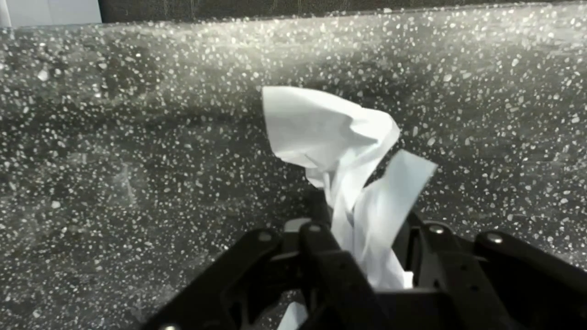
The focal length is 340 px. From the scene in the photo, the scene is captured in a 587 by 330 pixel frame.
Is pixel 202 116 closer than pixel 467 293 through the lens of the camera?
No

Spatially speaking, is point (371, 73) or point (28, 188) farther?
point (28, 188)

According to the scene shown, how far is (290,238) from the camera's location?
0.130m

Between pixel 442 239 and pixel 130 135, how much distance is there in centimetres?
16.1

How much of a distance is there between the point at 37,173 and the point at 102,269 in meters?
0.067

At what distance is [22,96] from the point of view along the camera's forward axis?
0.592 ft

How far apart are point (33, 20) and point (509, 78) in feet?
2.947

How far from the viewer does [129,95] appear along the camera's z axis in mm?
177

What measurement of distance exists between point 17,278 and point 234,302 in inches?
7.89

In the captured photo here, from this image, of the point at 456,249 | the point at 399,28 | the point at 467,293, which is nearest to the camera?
the point at 467,293

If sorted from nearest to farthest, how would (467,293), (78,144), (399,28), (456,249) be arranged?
(467,293), (456,249), (399,28), (78,144)

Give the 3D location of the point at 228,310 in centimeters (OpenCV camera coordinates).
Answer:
(-1.8, 3.8, 8.9)

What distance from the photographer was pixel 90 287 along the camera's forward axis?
0.690ft

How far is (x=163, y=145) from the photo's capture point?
18.3 centimetres

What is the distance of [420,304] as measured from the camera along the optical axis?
9.1 cm

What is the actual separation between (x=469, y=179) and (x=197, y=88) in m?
0.150

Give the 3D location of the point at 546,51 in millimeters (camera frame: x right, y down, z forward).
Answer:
(119, -55, 159)

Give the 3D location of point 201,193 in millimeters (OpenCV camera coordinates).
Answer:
(-53, 15, 189)

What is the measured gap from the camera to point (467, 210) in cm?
18.3

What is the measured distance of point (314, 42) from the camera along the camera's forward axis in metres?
0.164

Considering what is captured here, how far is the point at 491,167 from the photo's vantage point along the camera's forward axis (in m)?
0.176

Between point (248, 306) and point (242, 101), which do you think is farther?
point (242, 101)

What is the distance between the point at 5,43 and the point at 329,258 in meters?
0.198
